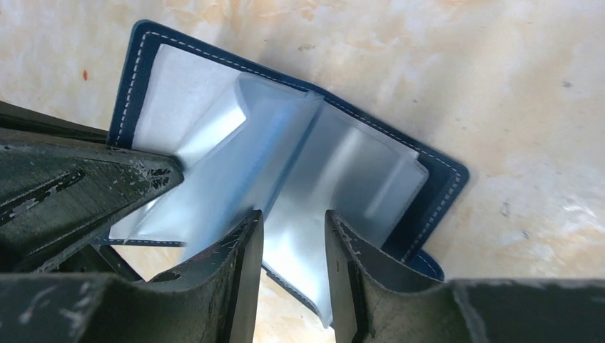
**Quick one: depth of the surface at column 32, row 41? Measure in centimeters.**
Roughly 26.7 cm from the viewpoint.

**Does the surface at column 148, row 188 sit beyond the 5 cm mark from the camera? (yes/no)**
Yes

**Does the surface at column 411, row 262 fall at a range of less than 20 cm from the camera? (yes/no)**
Yes

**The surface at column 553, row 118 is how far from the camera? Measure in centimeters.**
It's about 11.2 cm away.

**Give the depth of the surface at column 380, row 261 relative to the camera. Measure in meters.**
Somewhere near 0.086 m.

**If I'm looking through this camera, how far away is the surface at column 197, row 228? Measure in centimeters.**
It's about 15.0 cm away.

